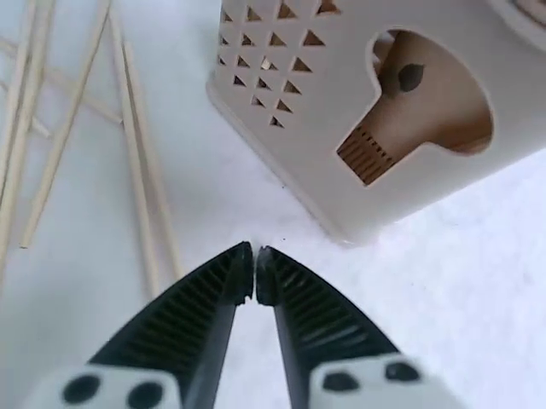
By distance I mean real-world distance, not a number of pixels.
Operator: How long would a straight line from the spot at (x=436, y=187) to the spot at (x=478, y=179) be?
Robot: ~1.6 centimeters
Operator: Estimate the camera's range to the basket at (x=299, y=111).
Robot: ~18.0 centimeters
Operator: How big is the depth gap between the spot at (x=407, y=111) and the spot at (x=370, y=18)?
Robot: ~2.1 centimeters
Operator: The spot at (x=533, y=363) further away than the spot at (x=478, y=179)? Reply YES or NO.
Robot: YES
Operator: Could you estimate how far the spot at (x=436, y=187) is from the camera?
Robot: ~15.3 centimeters
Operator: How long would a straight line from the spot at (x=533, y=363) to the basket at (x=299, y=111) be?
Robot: ~21.5 centimeters
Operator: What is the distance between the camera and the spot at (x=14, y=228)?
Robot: ~18.9 centimeters
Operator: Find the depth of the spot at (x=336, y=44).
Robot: ~14.0 centimeters
